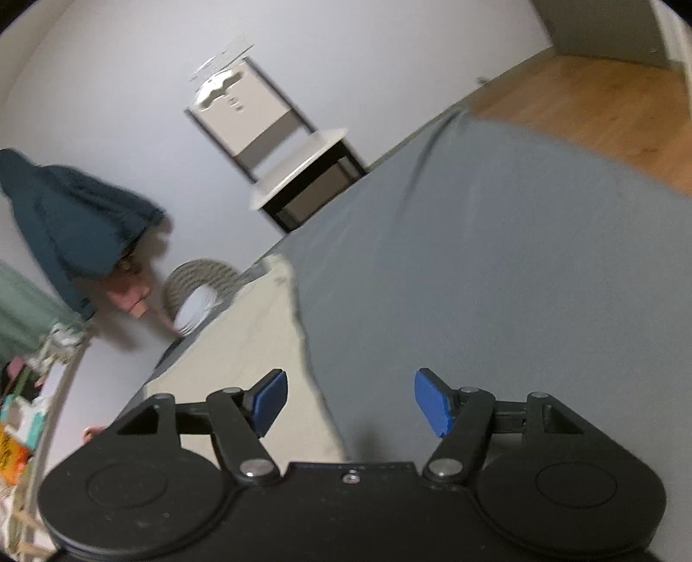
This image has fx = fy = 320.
How distant is the surface at (145, 58) from the surface at (370, 73)? Use a full sentence.
Answer: The real-world distance between the surface at (370, 73) and the surface at (145, 58) is approximately 115.0 cm.
Distance to the surface at (476, 346) exceeds distance to the surface at (537, 361) by how much? Use a full sentence.
Answer: With the surface at (537, 361) set to zero depth, the surface at (476, 346) sits at 3.3 cm.
Say the depth of the surface at (538, 347). Use a full sentence.
Answer: The surface at (538, 347) has a depth from the camera of 17.6 cm.
what is distance between the surface at (389, 341) and the surface at (476, 346)
Use a full sentence.
Answer: distance from the surface at (389, 341) to the surface at (476, 346) is roughly 7.2 cm
